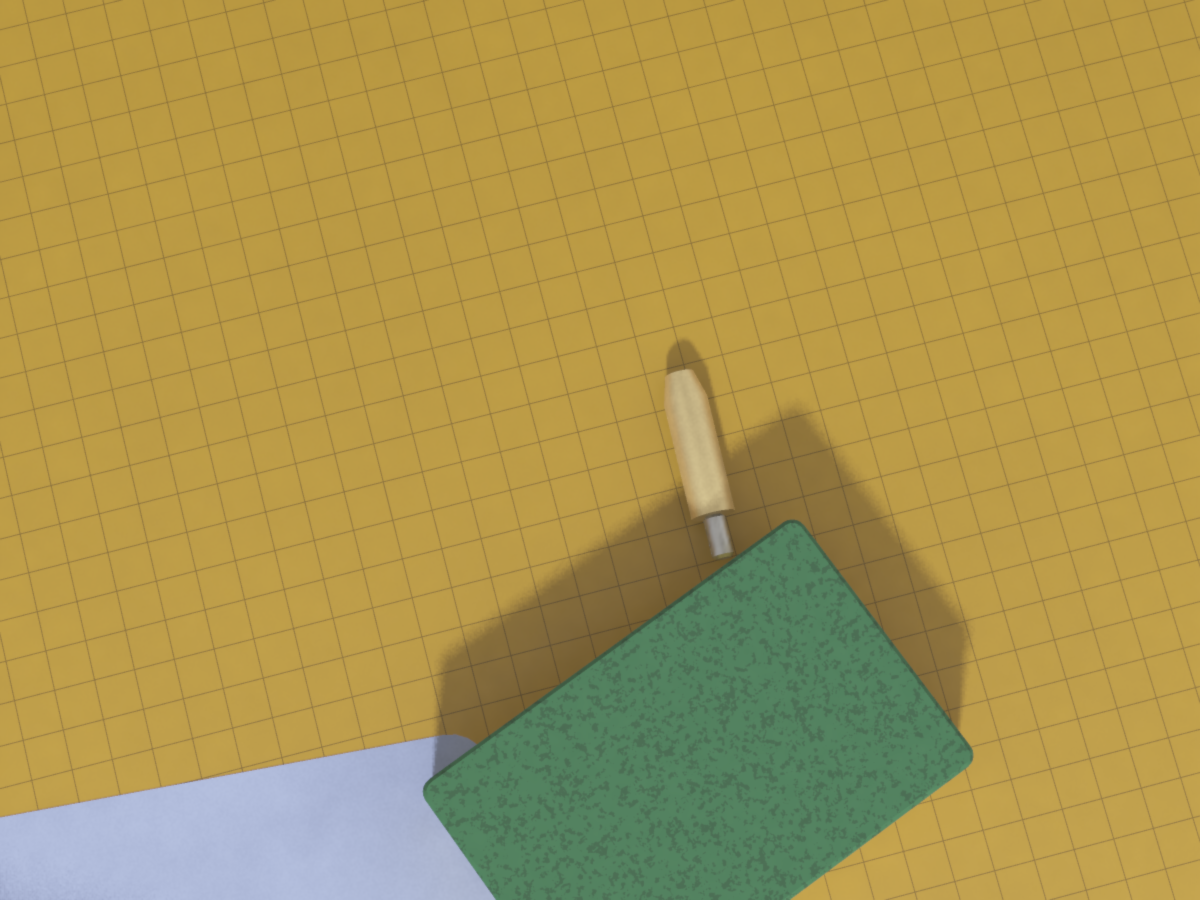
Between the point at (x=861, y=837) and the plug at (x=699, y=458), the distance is 10.2 cm.
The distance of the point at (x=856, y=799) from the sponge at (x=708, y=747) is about 3.6 cm.
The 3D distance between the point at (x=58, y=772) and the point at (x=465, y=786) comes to 10.6 cm.
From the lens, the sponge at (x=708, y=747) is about 59.0 cm away.
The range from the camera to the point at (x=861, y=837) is 58.6 cm.
